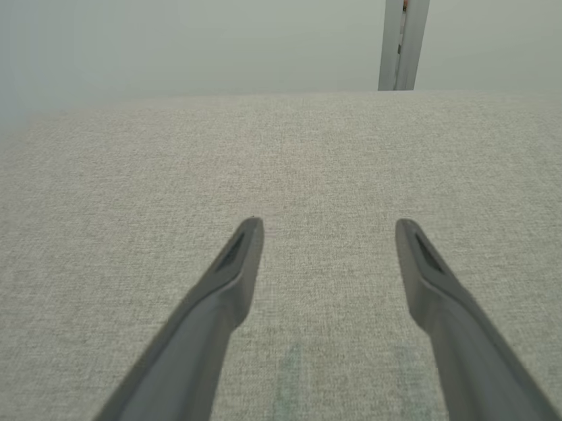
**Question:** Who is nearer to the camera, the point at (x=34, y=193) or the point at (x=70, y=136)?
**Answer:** The point at (x=34, y=193) is nearer the lens.

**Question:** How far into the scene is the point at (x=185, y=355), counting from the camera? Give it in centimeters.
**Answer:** I'd say 6.7 centimeters.

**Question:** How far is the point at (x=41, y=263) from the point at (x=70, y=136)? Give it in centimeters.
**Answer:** It comes to 17.3 centimeters.

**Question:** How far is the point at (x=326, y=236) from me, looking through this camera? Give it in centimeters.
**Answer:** That's 19.3 centimeters.

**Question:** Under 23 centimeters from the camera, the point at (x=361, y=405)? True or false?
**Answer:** true

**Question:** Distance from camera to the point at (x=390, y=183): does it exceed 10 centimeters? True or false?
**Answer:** true

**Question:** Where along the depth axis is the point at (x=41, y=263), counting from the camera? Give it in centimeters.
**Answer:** Roughly 20.3 centimeters from the viewpoint.

